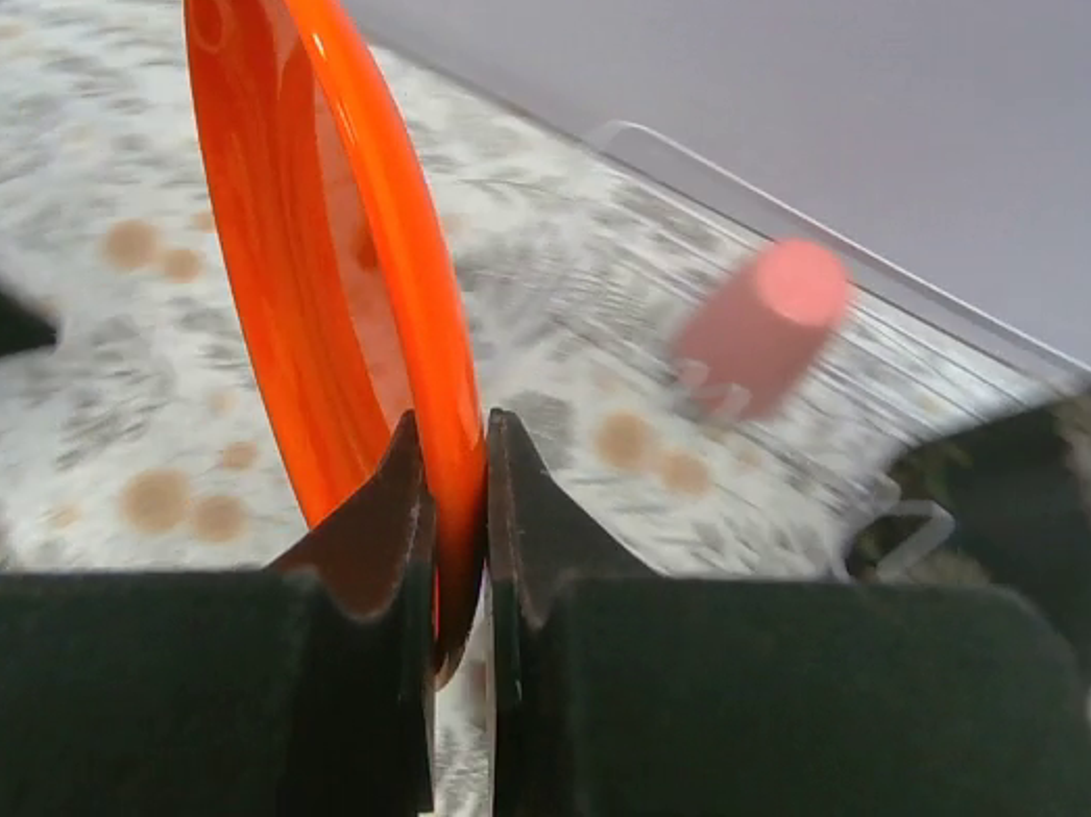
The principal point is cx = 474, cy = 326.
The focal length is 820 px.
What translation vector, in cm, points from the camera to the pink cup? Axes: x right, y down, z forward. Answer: (14.2, 1.2, 42.9)
